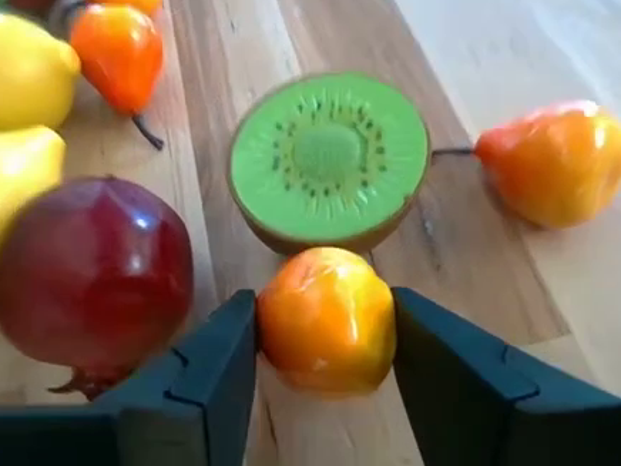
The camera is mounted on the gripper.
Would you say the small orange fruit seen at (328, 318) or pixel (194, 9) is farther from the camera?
Pixel (194, 9).
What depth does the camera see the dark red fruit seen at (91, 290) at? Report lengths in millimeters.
94 mm.
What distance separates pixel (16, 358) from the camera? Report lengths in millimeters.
130 mm.
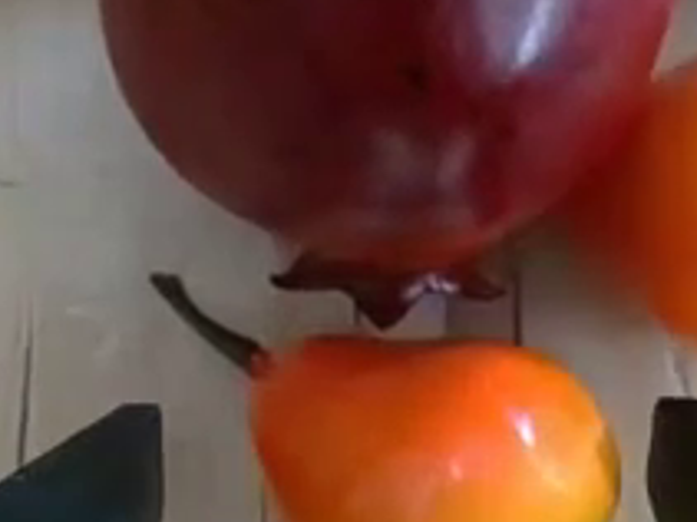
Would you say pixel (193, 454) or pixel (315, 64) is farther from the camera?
Pixel (193, 454).
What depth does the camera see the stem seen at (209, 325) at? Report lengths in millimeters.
116 mm.
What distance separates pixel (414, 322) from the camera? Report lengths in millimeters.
117 mm.
